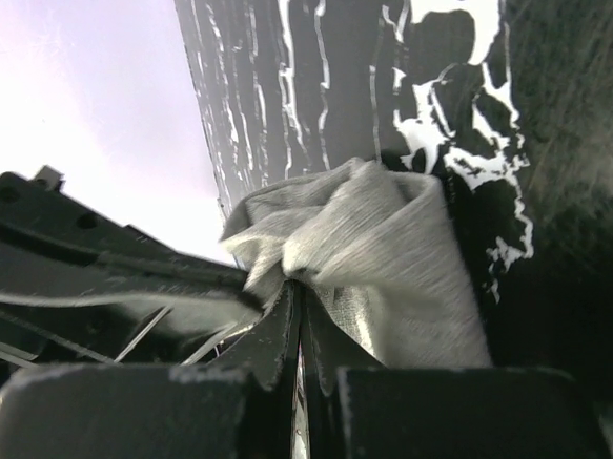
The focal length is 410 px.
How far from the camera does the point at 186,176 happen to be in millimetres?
735

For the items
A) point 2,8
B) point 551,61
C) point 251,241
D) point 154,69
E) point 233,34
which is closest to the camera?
point 551,61

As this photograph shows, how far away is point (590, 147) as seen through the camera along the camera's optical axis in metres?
0.063

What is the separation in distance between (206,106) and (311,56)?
0.387m

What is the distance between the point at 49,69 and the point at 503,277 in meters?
0.634

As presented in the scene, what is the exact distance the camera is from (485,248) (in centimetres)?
9.3

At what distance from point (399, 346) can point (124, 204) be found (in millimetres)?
715

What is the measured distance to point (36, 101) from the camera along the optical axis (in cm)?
56.2

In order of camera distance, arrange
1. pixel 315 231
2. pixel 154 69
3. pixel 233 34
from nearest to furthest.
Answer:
1. pixel 315 231
2. pixel 233 34
3. pixel 154 69

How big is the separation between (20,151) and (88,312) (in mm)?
562

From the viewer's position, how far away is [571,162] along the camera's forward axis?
6.6cm

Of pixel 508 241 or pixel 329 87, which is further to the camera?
pixel 329 87

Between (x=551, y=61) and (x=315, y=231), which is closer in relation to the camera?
(x=551, y=61)

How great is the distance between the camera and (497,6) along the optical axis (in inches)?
2.80

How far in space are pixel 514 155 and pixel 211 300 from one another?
0.101 m

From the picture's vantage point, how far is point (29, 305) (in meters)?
0.160

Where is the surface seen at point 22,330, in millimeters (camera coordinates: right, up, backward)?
(-114, -41, -162)

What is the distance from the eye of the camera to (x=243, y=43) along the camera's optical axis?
246mm

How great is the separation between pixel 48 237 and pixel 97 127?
1.744ft

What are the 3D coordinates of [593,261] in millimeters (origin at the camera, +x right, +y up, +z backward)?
(48, -5, -68)

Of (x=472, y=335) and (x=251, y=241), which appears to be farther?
(x=251, y=241)

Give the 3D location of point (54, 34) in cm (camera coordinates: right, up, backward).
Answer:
(-31.9, 24.7, -51.8)

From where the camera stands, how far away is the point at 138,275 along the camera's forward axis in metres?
0.147
